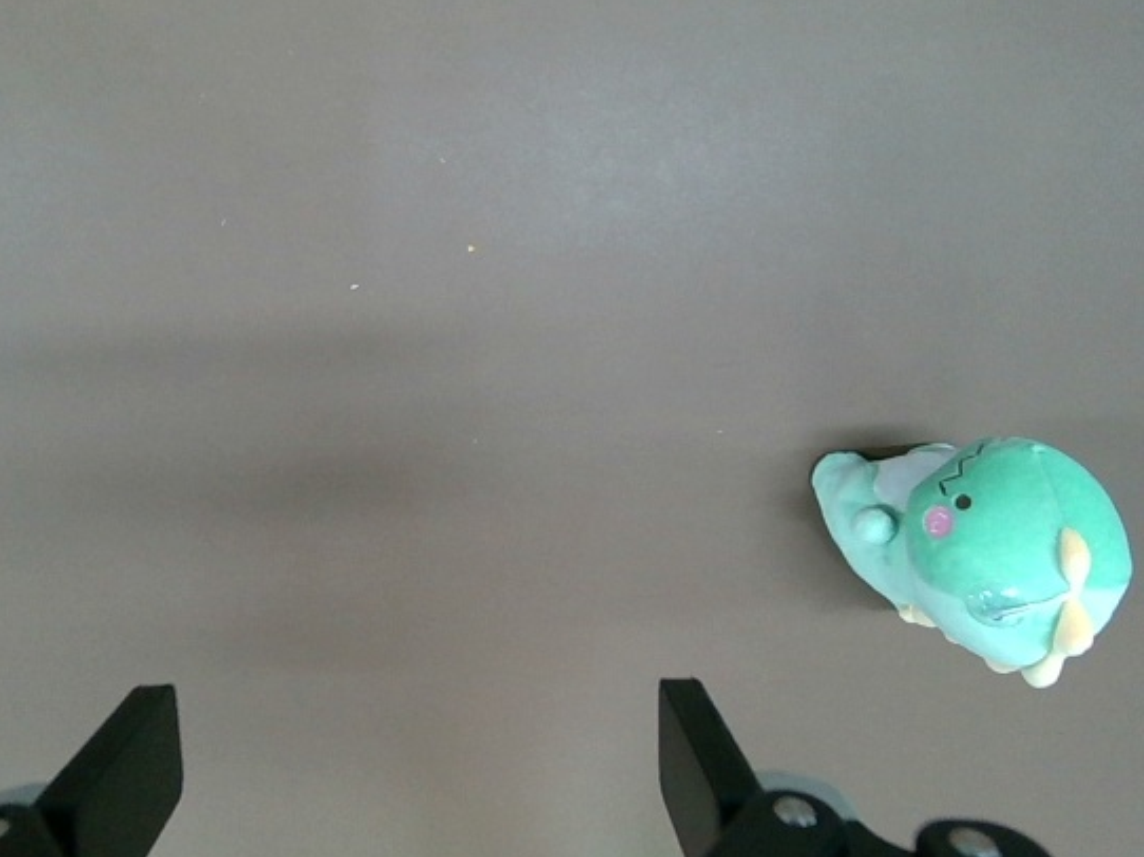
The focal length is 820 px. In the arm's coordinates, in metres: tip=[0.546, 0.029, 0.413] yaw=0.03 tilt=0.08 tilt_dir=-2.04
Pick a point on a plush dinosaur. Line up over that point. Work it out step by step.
Plush dinosaur: at (990, 543)
Where the gripper would land: (474, 375)
Error right in the image ≈ 0.270 m
Error up in the image ≈ -0.065 m
Image right, in the arm's axes = (cos(yaw), sin(yaw)) = (cos(0.03), sin(0.03)) = (1.000, 0.030)
Image up, in the arm's axes = (-sin(yaw), cos(yaw)) = (-0.030, 1.000)
Move = error right * image right + error up * image up = 0.270 * (1.000, 0.030) + (-0.065) * (-0.030, 1.000) = (0.272, -0.057) m
Target = tip + move = (0.546, 0.029) + (0.272, -0.057) = (0.818, -0.028) m
Length of the move = sqrt(0.272^2 + (-0.057)^2) = 0.278 m
Lined up to begin with (within 0.02 m)? 0.278 >= 0.02, so no
